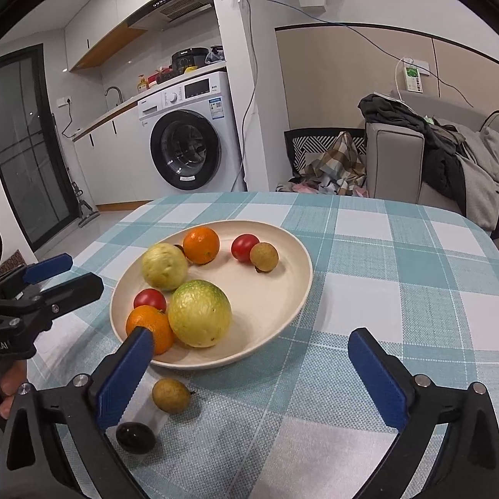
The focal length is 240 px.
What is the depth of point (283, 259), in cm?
24.4
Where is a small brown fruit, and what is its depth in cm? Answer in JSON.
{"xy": [264, 257], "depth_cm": 22.5}
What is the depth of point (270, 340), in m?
0.149
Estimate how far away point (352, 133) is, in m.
1.226
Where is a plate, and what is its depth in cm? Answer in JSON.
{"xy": [264, 302], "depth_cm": 20.8}
